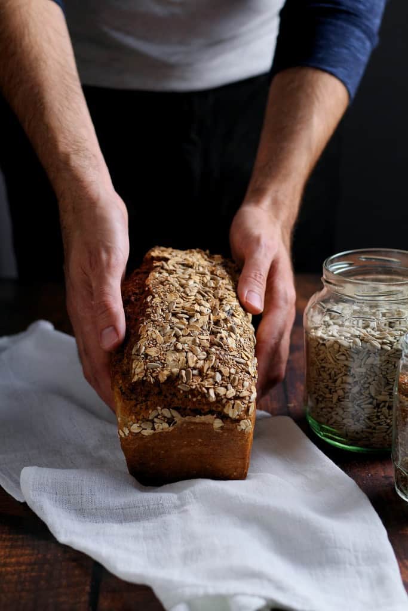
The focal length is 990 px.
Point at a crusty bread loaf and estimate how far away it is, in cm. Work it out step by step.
Location: (184, 370)
Endpoints: (183, 251), (186, 478)
Size in the image = √((186 - 183)² + (478 - 251)²) = 227 px
Real size ≈ 18.0 cm
Distance = focal length × real size / size in the image = 990 × 18.0 / 227 = 78.5 cm
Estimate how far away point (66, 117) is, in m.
0.951
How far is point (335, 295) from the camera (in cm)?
84.7
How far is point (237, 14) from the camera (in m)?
1.118
